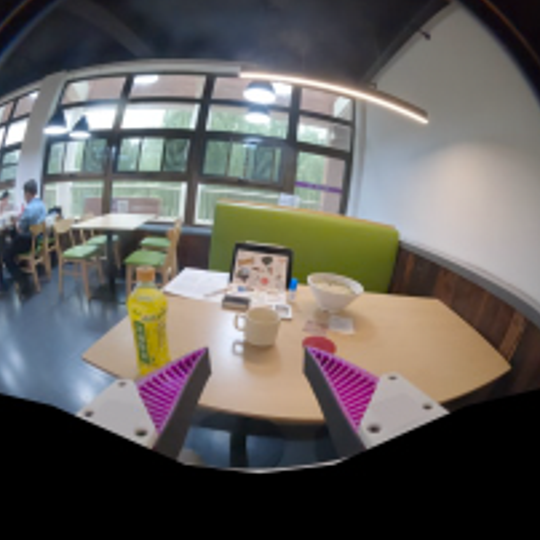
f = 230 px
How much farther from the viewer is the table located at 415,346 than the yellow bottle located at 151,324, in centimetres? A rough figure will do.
26 cm

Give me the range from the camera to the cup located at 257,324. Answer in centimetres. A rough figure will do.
52 cm

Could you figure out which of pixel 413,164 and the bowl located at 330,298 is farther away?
Pixel 413,164

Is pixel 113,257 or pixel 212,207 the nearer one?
Pixel 113,257

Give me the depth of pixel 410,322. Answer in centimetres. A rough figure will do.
76 cm

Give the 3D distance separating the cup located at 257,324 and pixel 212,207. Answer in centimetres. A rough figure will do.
307 cm

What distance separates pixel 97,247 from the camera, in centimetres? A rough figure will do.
196 cm

